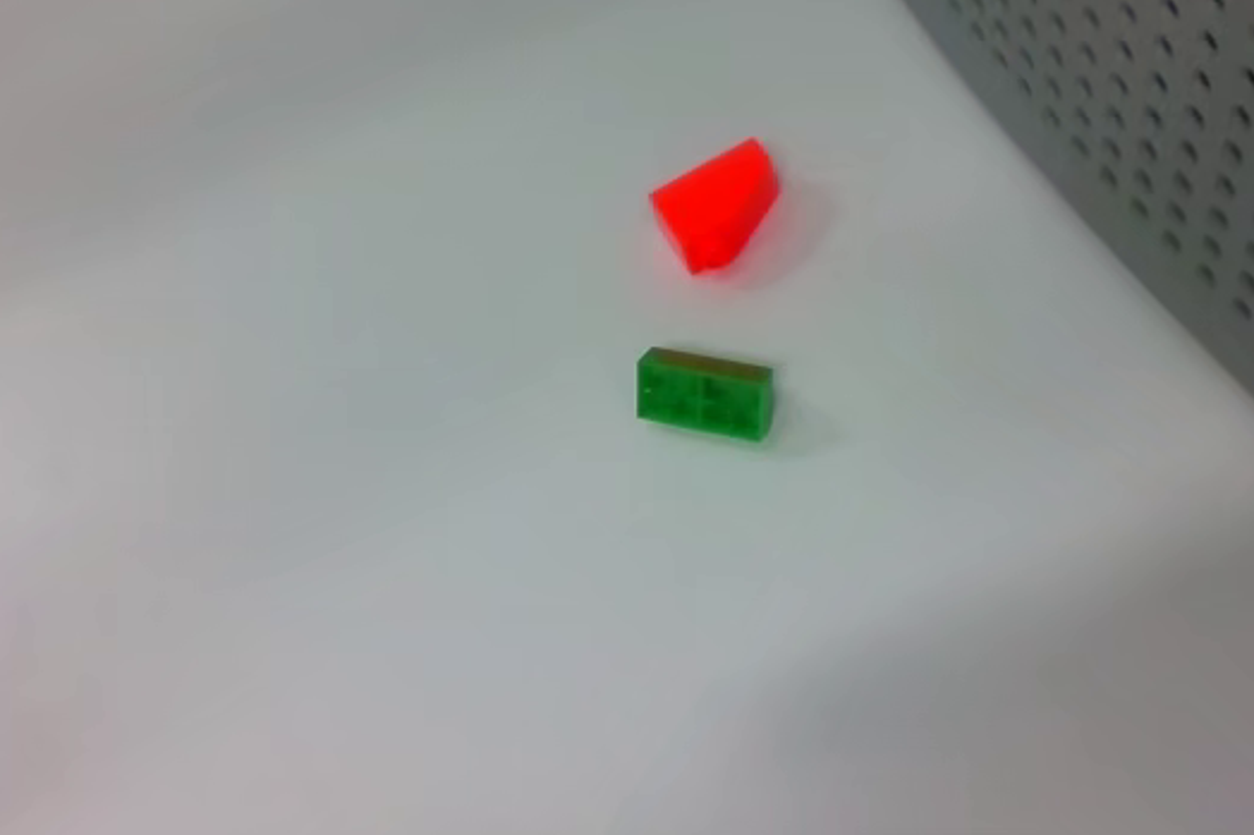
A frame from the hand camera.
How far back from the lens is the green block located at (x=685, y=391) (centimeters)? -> 34.5 centimeters
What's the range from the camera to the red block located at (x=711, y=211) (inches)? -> 14.4 inches
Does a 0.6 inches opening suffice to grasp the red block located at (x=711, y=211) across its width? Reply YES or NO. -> NO
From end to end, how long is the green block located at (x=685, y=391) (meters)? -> 0.033 meters
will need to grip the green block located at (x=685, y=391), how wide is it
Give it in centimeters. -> 1.7 centimeters
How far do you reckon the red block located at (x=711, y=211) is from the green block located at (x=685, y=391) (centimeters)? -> 4.9 centimeters
